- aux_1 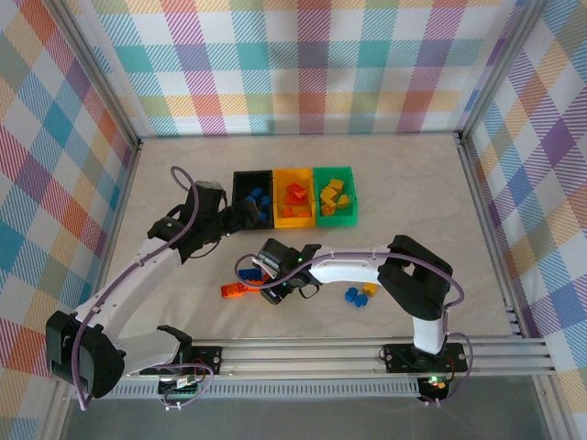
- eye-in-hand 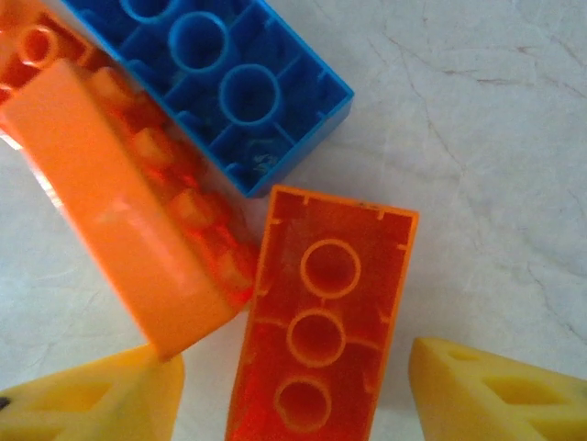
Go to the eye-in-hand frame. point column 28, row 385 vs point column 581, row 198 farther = point column 581, row 198
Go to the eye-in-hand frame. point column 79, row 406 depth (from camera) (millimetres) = 71
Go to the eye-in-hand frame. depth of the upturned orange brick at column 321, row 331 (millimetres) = 85
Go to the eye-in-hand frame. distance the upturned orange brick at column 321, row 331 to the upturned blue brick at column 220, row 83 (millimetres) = 63
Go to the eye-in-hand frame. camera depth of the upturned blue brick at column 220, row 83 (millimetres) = 84
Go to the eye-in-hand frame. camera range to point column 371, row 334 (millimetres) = 82
